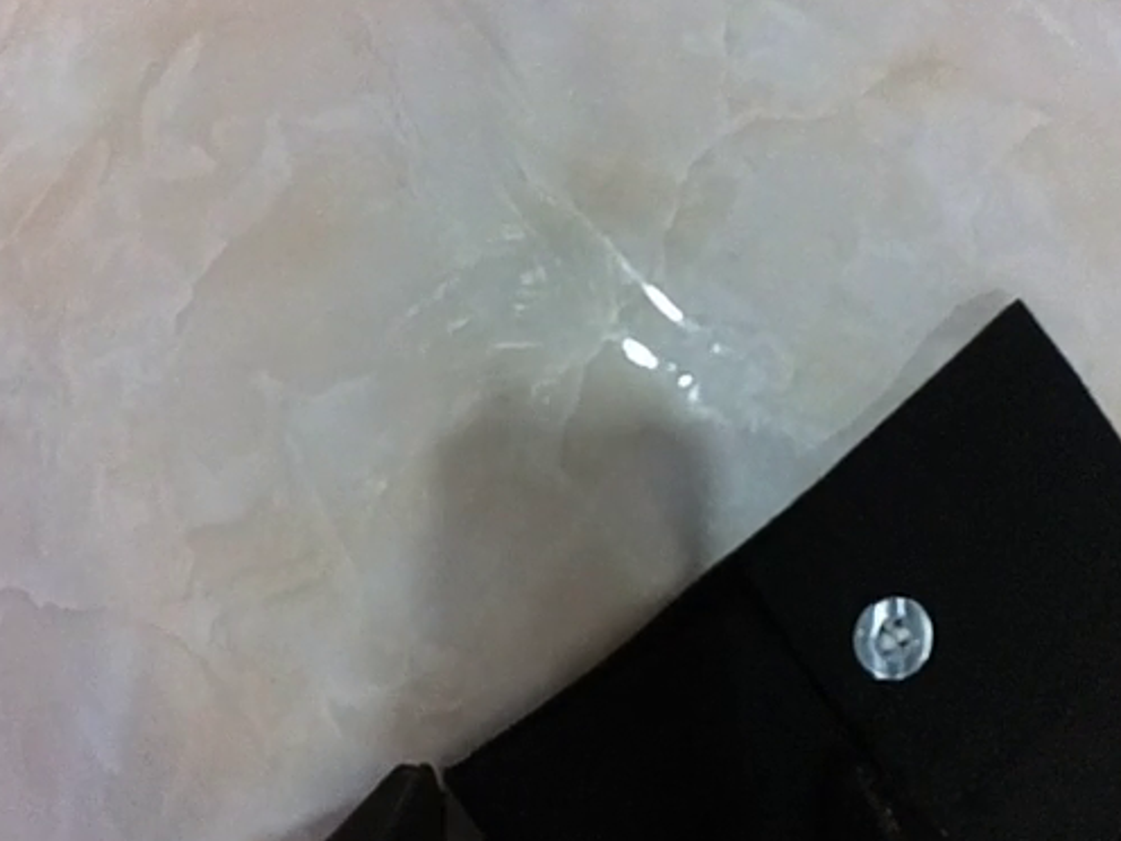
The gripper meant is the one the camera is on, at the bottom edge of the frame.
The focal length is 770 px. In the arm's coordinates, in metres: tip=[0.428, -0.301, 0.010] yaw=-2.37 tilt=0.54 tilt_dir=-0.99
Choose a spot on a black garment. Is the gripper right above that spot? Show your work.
Black garment: at (1115, 774)
Spot straight below the gripper: (634, 801)
Offset right in the picture ≈ 0.079 m
Offset up in the picture ≈ -0.006 m (measured parallel to the ground, though from here the point appears above the landing spot)
Picture right, in the arm's axes = (cos(yaw), sin(yaw)) = (cos(-2.37), sin(-2.37)) = (-0.717, -0.697)
Picture up, in the arm's axes = (-sin(yaw), cos(yaw)) = (0.697, -0.717)
Move = offset right × picture right + offset up × picture up = 0.079 × (-0.717, -0.697) + (-0.006) × (0.697, -0.717) = (-0.061, -0.051) m
New position = tip + move = (0.428, -0.301) + (-0.061, -0.051) = (0.367, -0.352) m
Distance to move = √((-0.061)² + (-0.051)²) = 0.080 m
Lined up (within 0.02 m)? 0.080 ≥ 0.02, so no
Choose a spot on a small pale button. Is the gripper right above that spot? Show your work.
Small pale button: at (893, 638)
Spot straight below the gripper: (634, 801)
Offset right in the picture ≈ 0.036 m
Offset up in the picture ≈ 0.022 m
Picture right, in the arm's axes = (cos(yaw), sin(yaw)) = (cos(-2.37), sin(-2.37)) = (-0.717, -0.697)
Picture up, in the arm's axes = (-sin(yaw), cos(yaw)) = (0.697, -0.717)
Move = offset right × picture right + offset up × picture up = 0.036 × (-0.717, -0.697) + 0.022 × (0.697, -0.717) = (-0.010, -0.041) m
New position = tip + move = (0.428, -0.301) + (-0.010, -0.041) = (0.418, -0.342) m
Distance to move = √((-0.010)² + (-0.041)²) = 0.042 m
Lined up (within 0.02 m)? 0.042 ≥ 0.02, so no
